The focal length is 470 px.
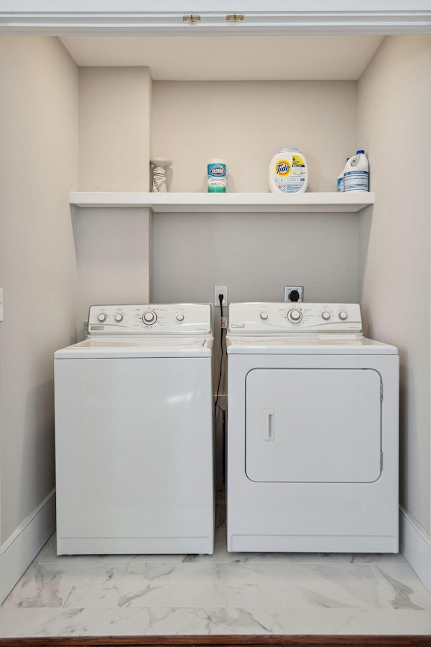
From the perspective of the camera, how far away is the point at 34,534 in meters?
1.90

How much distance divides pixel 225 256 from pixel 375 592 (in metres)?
1.77

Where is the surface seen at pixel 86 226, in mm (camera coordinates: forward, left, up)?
(2543, 697, 526)

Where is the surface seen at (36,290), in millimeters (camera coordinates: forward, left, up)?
(1975, 751, 137)

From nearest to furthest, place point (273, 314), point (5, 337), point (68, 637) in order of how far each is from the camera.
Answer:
point (68, 637)
point (5, 337)
point (273, 314)

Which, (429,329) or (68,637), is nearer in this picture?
(68,637)

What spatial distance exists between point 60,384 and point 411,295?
1.43m

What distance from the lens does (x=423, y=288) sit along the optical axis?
1.77 metres

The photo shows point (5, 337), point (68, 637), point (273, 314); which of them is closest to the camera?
point (68, 637)

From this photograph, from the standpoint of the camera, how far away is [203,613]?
5.01 ft

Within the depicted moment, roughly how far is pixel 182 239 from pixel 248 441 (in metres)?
1.32

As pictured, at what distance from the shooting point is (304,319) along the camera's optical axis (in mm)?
2311

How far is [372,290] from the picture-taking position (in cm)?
239

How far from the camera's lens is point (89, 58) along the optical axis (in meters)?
2.40

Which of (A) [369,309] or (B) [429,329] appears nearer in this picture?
(B) [429,329]

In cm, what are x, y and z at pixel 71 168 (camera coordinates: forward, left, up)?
(241, 74, 79)

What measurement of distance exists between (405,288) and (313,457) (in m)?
0.79

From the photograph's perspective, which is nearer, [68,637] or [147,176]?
[68,637]

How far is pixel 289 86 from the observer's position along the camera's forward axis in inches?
104

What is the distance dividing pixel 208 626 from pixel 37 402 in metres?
1.09

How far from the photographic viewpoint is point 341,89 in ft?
8.70

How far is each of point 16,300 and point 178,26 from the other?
3.61 feet

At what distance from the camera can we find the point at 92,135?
2523 millimetres
